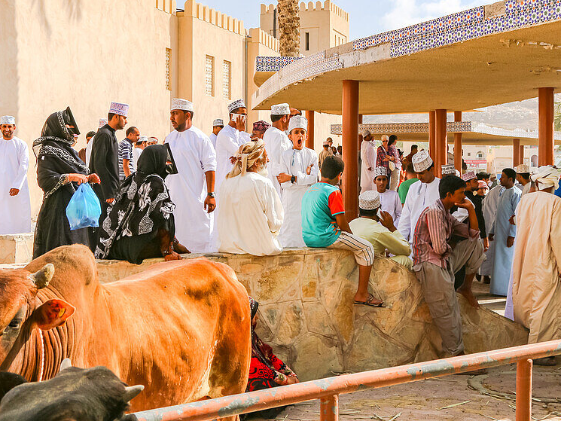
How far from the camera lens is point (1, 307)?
9.38 feet

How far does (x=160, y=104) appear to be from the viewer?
21099mm

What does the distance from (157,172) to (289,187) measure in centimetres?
255

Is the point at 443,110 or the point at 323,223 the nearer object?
the point at 323,223

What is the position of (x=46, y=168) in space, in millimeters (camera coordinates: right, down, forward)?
(-2002, -364, 6001)

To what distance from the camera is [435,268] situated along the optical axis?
24.3ft

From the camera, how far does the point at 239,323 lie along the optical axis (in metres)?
4.73

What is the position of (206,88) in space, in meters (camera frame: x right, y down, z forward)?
(-2.54, -4.21, 23.71)

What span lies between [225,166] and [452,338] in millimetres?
4515

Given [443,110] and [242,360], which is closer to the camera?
[242,360]

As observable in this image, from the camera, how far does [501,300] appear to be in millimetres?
10169

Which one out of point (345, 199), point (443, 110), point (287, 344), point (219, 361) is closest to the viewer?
point (219, 361)

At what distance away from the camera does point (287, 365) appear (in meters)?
6.80

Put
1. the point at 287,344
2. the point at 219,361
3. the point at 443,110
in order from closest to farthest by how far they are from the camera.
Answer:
1. the point at 219,361
2. the point at 287,344
3. the point at 443,110

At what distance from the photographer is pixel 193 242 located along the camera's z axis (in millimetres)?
7856

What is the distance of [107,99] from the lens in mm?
18644

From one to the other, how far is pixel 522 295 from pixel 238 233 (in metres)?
3.52

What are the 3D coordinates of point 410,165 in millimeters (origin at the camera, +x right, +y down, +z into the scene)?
(2190, -759, 11425)

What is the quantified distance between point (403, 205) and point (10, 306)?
29.1 feet

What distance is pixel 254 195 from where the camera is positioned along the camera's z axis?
6427mm

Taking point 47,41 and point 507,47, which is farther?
point 47,41

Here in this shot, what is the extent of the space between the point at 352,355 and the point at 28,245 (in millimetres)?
3910

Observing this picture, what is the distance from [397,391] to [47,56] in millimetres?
13007
